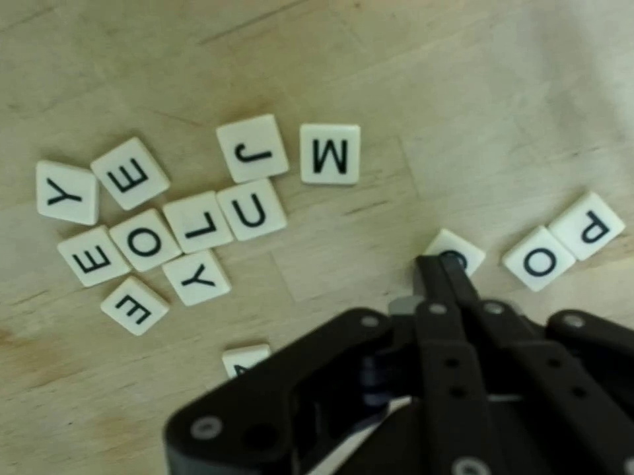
<question>Work out how far pixel x=446, y=105 is from pixel x=201, y=230. (in centimeters) Just the number.</question>
<answer>9.1</answer>
<question>distance from camera to pixel x=197, y=446? (in centimeters) Just the number.</question>
<answer>8.2</answer>
<question>Pixel x=436, y=437 and pixel x=446, y=105: which one is nearer to the camera?</question>
<answer>pixel x=436, y=437</answer>
<question>Pixel x=559, y=179 — depth? (in centimeters) Just the number.</question>
<answer>15.6</answer>
<question>Depth to pixel x=212, y=253, please. (in centimeters) Just the number.</question>
<answer>17.5</answer>
<question>depth of pixel x=347, y=121
(in centimeters) Just the number.</question>
<answer>15.3</answer>
